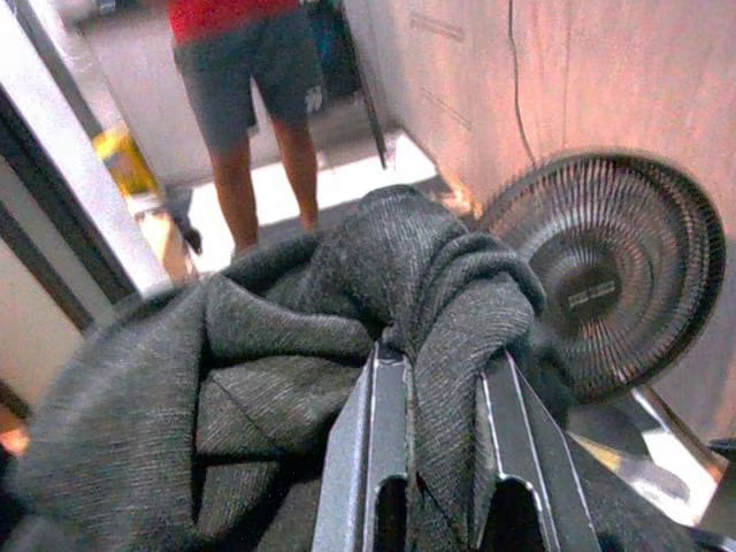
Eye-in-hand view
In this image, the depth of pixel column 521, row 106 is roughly 88.2cm.
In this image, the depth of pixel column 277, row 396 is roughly 9.7cm.
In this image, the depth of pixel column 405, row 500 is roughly 6.6cm.
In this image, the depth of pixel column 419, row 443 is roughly 7.4cm.
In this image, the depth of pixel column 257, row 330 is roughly 10.5cm.
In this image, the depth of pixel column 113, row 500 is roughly 8.3cm.
